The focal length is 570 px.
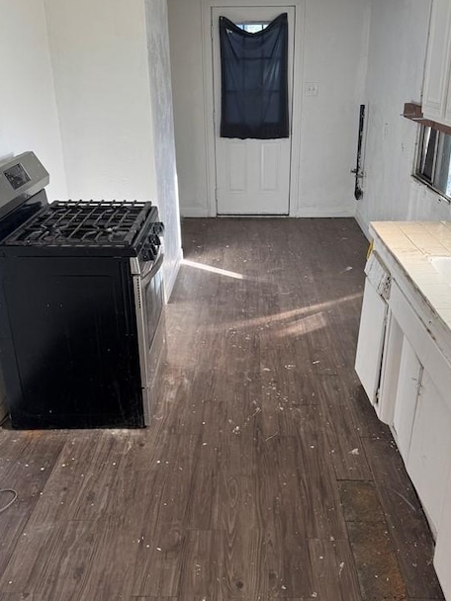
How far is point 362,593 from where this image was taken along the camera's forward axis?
1852 millimetres

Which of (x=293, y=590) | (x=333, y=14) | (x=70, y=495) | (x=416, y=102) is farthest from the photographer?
(x=333, y=14)

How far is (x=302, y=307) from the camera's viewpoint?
13.5 feet

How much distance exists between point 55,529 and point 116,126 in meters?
2.56

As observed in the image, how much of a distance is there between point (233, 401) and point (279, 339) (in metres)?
0.79

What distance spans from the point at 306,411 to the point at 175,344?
108cm

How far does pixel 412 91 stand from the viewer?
4.21 meters

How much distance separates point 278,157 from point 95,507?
476 centimetres

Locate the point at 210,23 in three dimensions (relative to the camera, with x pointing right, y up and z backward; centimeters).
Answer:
(-15, 274, -581)

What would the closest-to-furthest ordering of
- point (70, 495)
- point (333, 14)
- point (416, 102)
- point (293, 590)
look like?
point (293, 590), point (70, 495), point (416, 102), point (333, 14)

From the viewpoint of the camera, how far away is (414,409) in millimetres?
2104

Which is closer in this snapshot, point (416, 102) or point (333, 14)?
point (416, 102)

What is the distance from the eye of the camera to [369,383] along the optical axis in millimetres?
2733

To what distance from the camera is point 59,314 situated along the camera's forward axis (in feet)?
8.48

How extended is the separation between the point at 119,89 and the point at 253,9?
2.71 metres

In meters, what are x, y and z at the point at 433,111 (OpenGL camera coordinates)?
(1.01, 0.92, -2.80)

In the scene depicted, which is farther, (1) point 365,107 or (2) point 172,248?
(1) point 365,107

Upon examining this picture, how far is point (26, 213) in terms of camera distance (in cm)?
281

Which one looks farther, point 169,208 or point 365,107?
point 365,107

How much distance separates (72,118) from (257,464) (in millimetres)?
2539

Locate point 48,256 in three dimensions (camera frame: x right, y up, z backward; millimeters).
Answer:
(-758, 187, -2493)

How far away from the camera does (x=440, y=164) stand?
3.69 m

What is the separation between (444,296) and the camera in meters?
1.93
